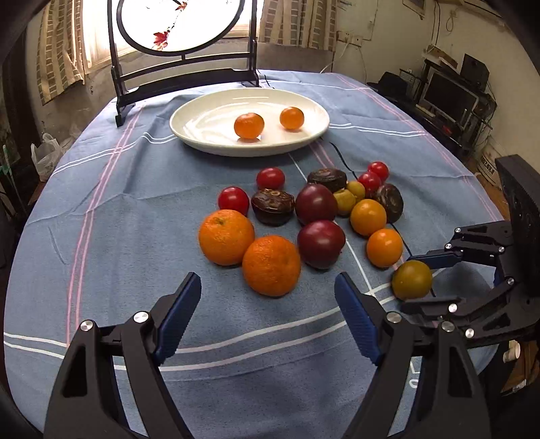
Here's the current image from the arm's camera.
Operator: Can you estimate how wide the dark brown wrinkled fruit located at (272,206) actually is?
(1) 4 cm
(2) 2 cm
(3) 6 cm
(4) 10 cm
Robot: (1) 4 cm
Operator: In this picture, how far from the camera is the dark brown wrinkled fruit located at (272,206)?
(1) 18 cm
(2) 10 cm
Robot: (1) 18 cm
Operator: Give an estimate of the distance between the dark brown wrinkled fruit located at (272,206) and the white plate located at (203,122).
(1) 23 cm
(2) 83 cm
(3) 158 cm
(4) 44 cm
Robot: (1) 23 cm
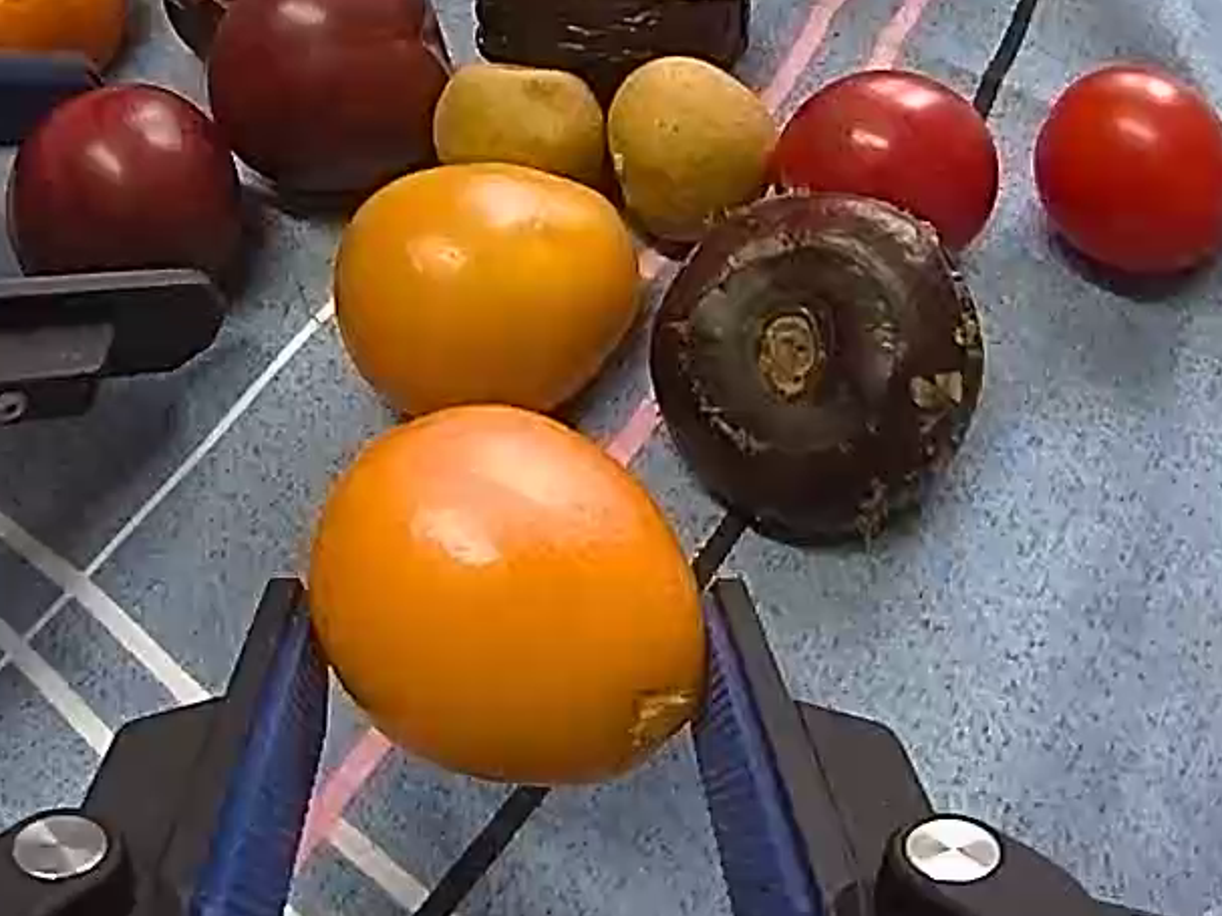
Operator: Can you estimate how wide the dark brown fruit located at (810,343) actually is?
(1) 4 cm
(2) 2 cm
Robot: (1) 4 cm
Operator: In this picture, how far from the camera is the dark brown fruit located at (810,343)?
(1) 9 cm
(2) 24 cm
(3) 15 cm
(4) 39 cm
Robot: (3) 15 cm
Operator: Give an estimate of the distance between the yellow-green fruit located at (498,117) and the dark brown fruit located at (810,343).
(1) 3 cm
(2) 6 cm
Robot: (2) 6 cm
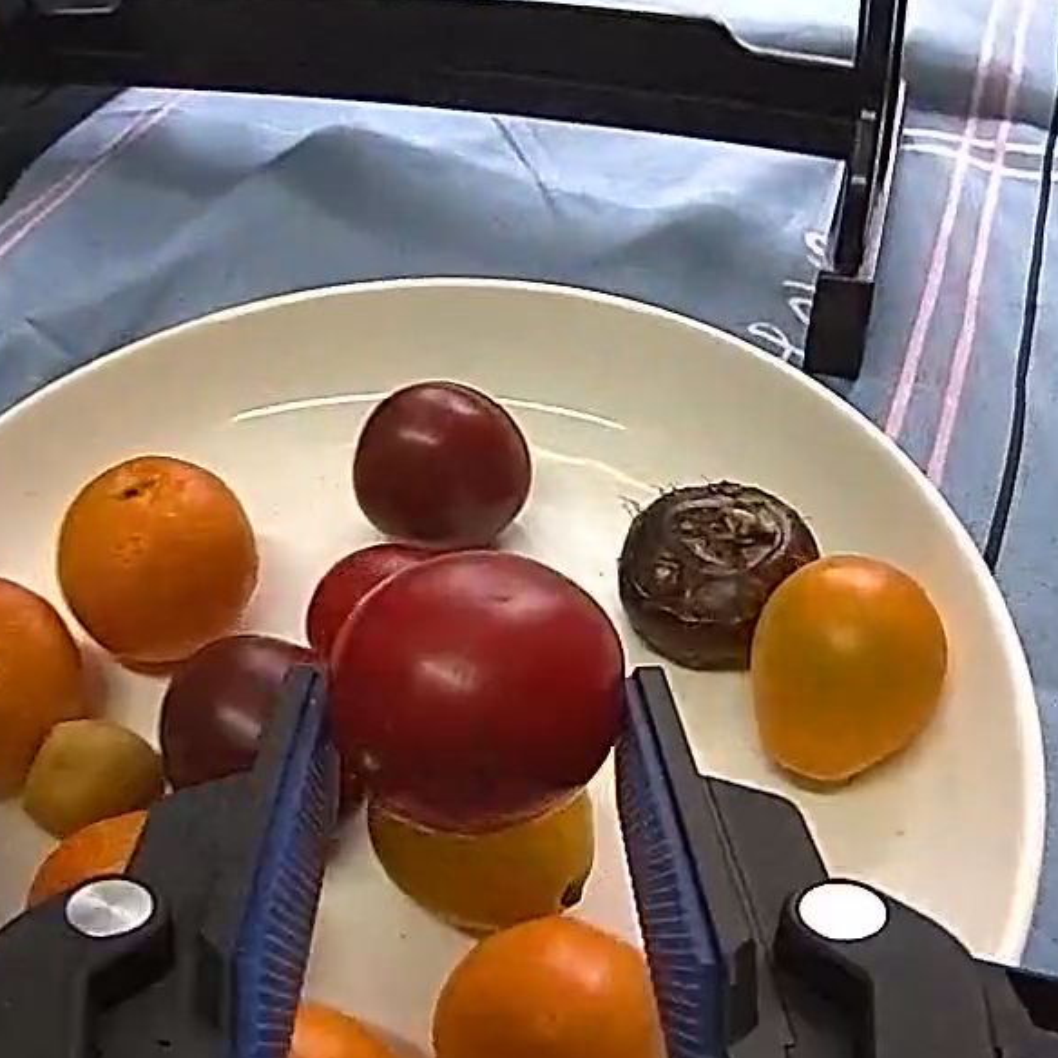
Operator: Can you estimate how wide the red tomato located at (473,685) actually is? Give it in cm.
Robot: 3 cm
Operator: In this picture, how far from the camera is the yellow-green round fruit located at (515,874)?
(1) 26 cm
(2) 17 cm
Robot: (2) 17 cm
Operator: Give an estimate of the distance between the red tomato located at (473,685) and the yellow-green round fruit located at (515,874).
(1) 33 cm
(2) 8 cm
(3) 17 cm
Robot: (2) 8 cm
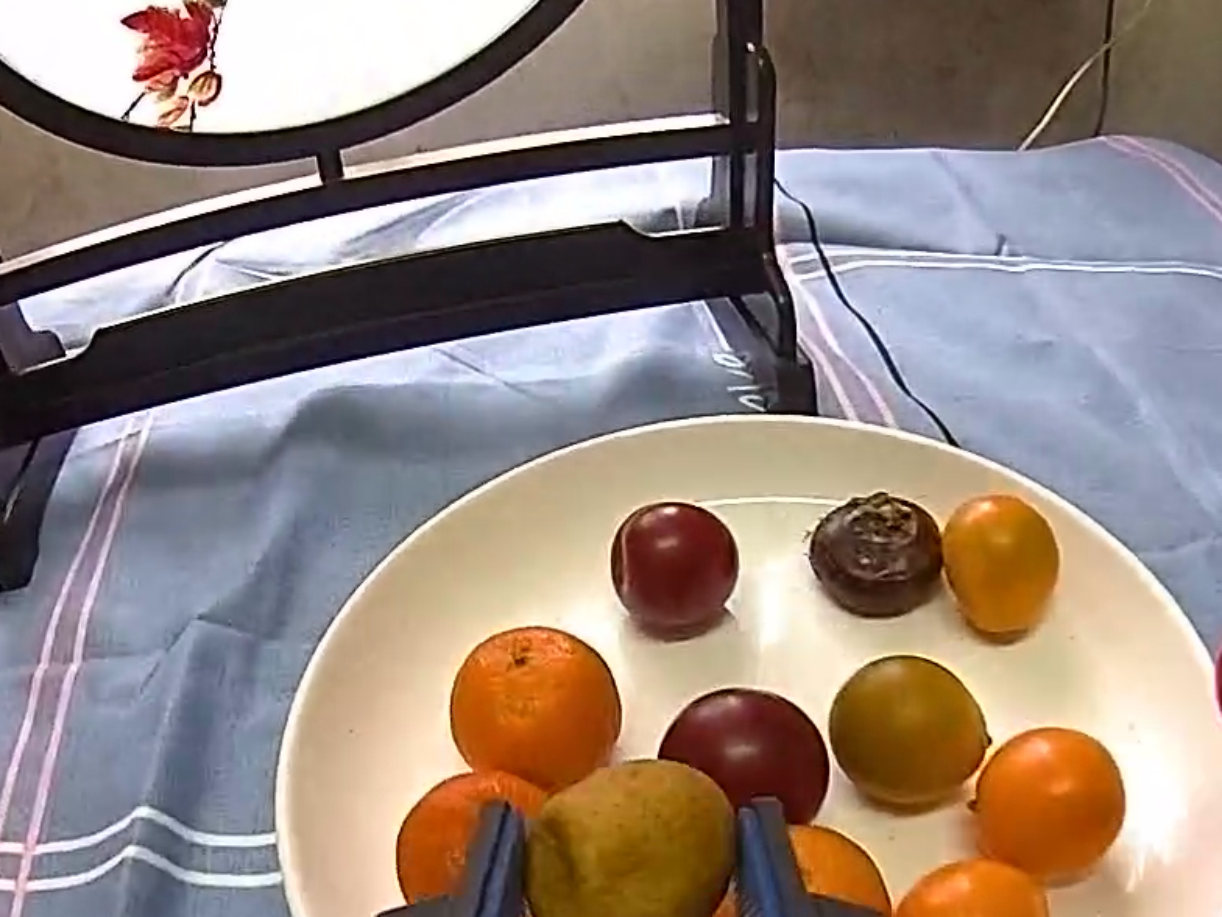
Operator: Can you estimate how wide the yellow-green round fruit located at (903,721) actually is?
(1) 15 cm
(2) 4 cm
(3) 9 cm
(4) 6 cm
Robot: (2) 4 cm
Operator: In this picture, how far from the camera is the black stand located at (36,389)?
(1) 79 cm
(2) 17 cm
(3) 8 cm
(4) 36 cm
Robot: (4) 36 cm
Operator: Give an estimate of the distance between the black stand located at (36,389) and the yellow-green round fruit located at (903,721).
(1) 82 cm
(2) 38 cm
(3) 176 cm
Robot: (2) 38 cm
